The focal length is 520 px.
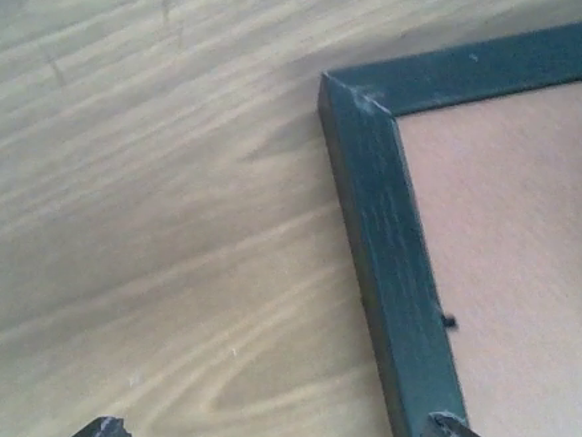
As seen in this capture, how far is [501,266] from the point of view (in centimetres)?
17.4

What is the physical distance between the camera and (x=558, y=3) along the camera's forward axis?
0.676 ft

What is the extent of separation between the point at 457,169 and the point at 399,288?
0.050 m

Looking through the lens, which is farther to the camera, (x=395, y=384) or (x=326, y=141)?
(x=326, y=141)

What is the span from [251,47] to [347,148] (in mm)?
61

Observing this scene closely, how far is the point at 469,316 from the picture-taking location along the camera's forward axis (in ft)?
0.511

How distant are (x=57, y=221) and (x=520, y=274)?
160 mm

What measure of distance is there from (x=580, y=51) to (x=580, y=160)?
3.6 cm

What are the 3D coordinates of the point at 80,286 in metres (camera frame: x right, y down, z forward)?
(-0.074, 0.024, 0.179)

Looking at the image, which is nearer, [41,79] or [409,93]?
[409,93]

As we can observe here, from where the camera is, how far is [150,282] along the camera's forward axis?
0.180m

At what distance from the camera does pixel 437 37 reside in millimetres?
202

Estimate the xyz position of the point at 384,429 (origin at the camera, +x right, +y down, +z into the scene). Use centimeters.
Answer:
(3.2, 7.2, 17.3)

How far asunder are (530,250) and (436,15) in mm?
94

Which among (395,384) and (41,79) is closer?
(395,384)

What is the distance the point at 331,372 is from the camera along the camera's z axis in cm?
17.6

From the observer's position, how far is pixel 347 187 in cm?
17.1

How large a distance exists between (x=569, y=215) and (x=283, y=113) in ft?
0.343

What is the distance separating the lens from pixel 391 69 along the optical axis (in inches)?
6.86

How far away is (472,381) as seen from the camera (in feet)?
0.490

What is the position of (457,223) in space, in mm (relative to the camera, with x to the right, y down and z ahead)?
(56, 2, 177)
